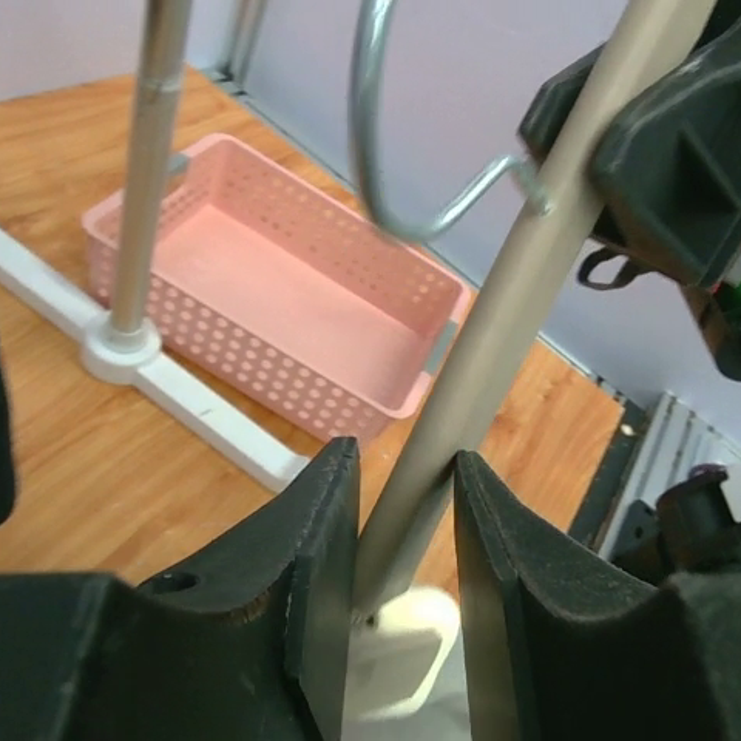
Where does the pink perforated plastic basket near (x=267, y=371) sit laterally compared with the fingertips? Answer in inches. Left by 4.6 in.
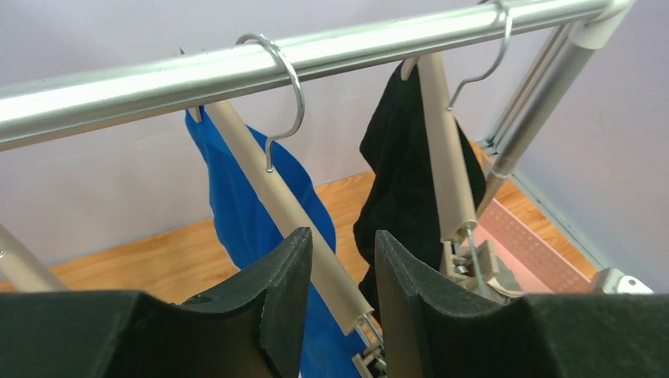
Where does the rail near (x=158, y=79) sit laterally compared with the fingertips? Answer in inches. Left by 2.6 in.
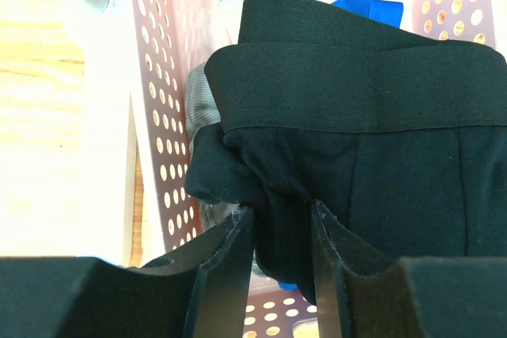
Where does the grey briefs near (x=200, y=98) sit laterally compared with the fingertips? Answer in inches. Left by 2.3 in.
